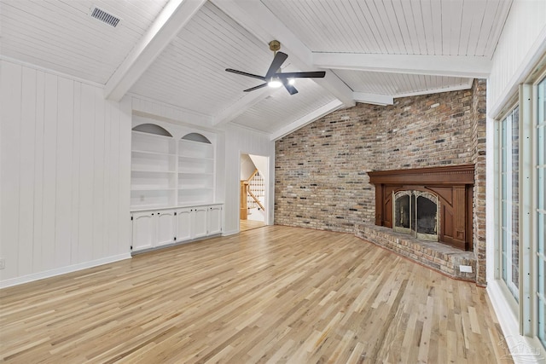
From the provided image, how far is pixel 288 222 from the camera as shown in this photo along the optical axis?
25.4 feet

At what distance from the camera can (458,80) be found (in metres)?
4.15

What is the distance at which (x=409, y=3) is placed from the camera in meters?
2.43

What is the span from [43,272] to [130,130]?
7.94 ft

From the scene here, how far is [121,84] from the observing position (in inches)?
148

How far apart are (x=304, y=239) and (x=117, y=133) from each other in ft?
14.1

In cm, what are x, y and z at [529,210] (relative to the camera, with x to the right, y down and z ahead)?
(194, 21, 189)

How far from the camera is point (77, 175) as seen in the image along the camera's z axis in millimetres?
3682

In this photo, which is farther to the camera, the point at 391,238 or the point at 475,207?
the point at 391,238

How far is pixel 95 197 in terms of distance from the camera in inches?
153

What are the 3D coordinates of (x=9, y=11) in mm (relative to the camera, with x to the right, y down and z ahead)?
(-2750, -1783, 2609)

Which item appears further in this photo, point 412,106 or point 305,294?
point 412,106

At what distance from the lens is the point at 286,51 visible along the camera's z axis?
362 centimetres

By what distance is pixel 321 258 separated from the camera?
4.36 metres

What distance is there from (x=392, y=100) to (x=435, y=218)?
2.74 m

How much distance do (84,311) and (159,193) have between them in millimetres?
3141

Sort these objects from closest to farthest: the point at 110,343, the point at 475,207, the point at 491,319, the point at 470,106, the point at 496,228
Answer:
the point at 110,343
the point at 491,319
the point at 496,228
the point at 475,207
the point at 470,106

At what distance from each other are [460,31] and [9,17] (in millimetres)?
4770

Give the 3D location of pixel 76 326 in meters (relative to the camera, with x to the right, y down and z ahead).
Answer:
(-1.78, 1.31, 2.26)

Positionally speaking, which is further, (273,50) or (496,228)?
(273,50)

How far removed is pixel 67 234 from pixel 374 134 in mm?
6393

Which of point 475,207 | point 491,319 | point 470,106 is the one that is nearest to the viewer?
point 491,319

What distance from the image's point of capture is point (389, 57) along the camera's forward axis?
350cm
